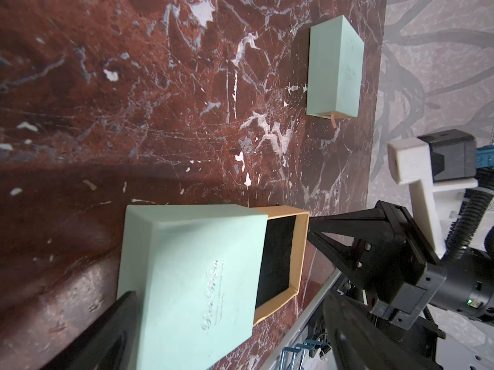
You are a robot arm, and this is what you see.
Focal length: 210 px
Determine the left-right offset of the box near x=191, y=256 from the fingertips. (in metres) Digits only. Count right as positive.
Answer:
-0.021
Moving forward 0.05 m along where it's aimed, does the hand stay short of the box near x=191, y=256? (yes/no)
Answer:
no
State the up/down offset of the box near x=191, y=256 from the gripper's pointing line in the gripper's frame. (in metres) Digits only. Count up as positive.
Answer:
+0.007
